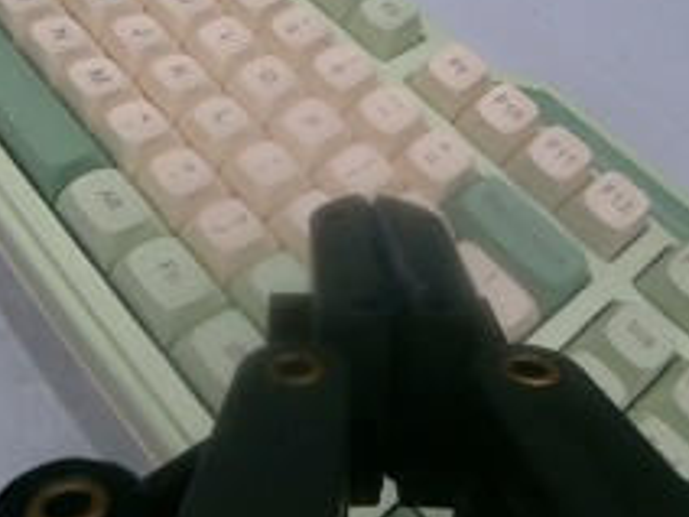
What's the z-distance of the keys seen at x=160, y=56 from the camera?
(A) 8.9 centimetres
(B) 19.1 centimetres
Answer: (B) 19.1 centimetres
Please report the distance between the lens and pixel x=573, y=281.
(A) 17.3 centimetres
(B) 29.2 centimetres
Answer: (A) 17.3 centimetres
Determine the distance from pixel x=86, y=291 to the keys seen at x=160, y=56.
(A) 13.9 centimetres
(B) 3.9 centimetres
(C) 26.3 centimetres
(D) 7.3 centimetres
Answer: (D) 7.3 centimetres
